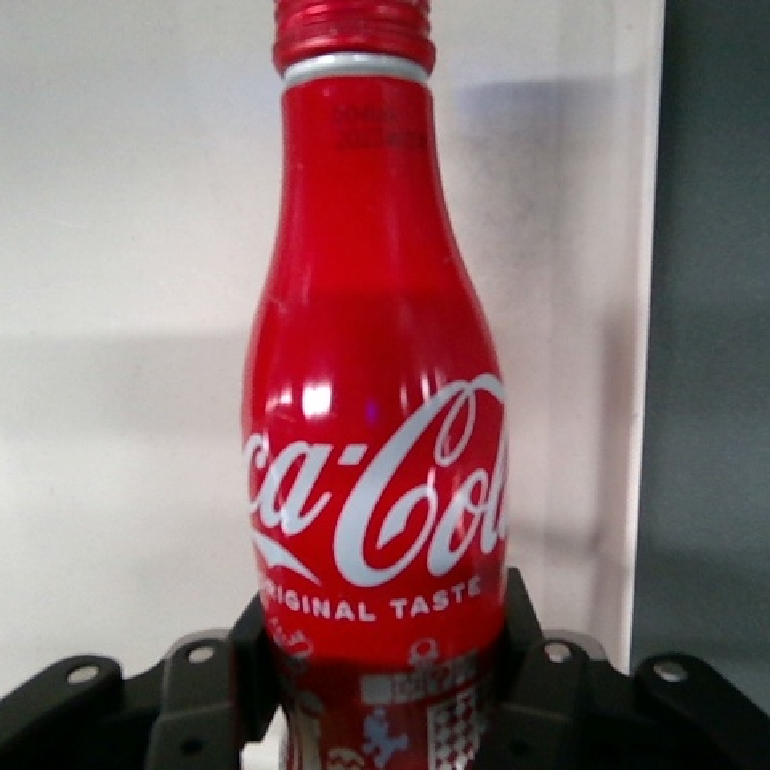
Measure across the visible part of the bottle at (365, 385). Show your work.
True size ~ 4.6 cm
Endpoints: (246, 385), (502, 385)
Size in the image = 502 - 246 = 256 px
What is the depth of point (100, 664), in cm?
10.4
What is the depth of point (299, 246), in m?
0.104
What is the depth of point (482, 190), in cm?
17.5
